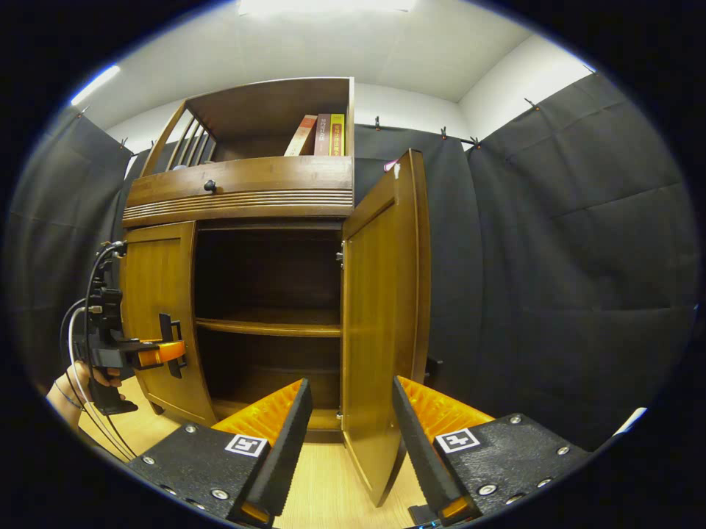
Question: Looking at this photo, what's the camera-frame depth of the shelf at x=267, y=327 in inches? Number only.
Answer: 16.4

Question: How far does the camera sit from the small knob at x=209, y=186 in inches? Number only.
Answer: 15.1

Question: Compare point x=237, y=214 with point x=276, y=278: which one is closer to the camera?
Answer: point x=237, y=214

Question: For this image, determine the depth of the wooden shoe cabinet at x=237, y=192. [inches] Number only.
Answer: 16.0

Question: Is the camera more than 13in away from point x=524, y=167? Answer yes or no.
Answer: Yes.

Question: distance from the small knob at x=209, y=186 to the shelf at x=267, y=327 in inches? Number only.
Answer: 13.4

